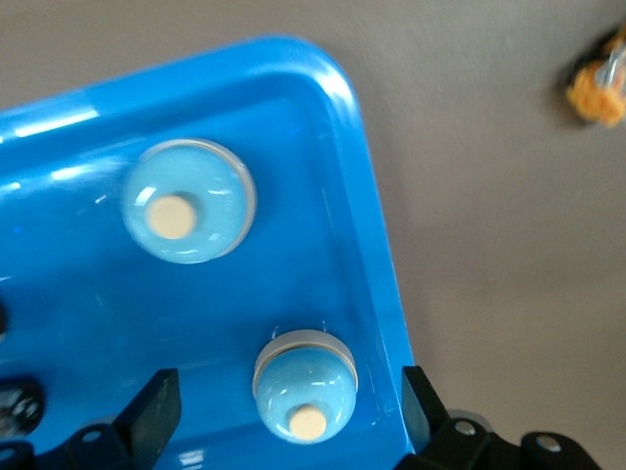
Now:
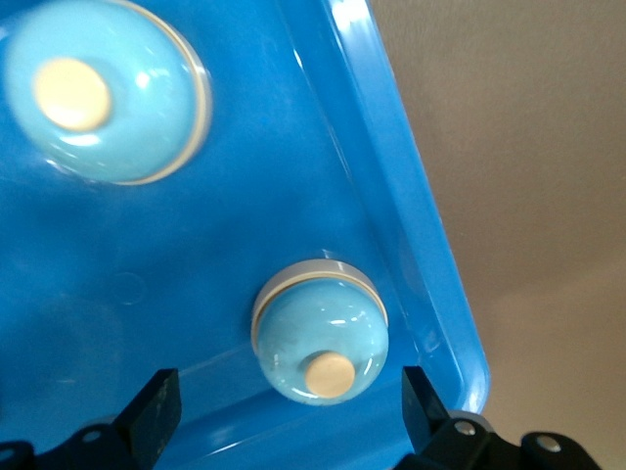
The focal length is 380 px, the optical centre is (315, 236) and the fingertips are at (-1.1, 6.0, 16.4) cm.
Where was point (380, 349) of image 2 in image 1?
[348, 407]
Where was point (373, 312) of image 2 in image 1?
[346, 378]
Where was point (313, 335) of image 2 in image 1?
[300, 391]
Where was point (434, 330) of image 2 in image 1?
[392, 396]
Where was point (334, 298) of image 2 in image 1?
[319, 364]
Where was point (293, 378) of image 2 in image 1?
[280, 420]
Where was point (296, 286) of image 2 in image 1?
[294, 350]
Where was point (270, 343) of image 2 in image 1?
[267, 390]
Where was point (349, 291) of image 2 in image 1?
[331, 360]
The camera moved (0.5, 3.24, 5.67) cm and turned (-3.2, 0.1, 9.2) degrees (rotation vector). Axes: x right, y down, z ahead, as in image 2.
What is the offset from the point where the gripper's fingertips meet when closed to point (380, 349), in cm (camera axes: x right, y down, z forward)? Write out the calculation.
Match in image 1: (348, 407)
Lens distortion: small, but the parallax is too slight for a reliable depth
Depth by eye ≈ 15.5 cm
Right of the camera = (x - centre x) · depth / focal length = (380 - 315) · 15.5 / 380 = 2.7 cm
Down from the camera = (y - centre y) · depth / focal length = (349 - 236) · 15.5 / 380 = 4.6 cm
From the fingertips = (right, down, depth) - fingertips = (2.7, 4.6, 15.5) - (-1.1, 6.0, 16.4) = (3.8, -1.4, -0.9) cm
Would closing now pinch that exact spot? maybe
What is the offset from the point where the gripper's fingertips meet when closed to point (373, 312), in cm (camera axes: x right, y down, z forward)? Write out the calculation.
Match in image 1: (346, 378)
Lens distortion: small
Without the rotation = (346, 378) rotated by (3.2, -0.1, -9.2) degrees = (365, 348)
Disparity in y = 348 - 312 = 36 px
Pixels from centre = 348 - 236 = 112 px
Depth = (focal length · move down - pixels from centre · move ahead) / disparity = (380 · 3.24 - 112 · 5.67) / 36 = (1231.2 - 635.04) / 36 = 596.16 / 36 = 16.6 cm
Right of the camera = (x - centre x) · depth / focal length = (373 - 315) · 16.6 / 380 = 2.5 cm
Down from the camera = (y - centre y) · depth / focal length = (312 - 236) · 16.6 / 380 = 3.3 cm
From the fingertips = (right, down, depth) - fingertips = (2.5, 3.3, 16.6) - (-1.1, 6.0, 16.4) = (3.6, -2.7, 0.2) cm
Would closing now pinch that exact spot? no
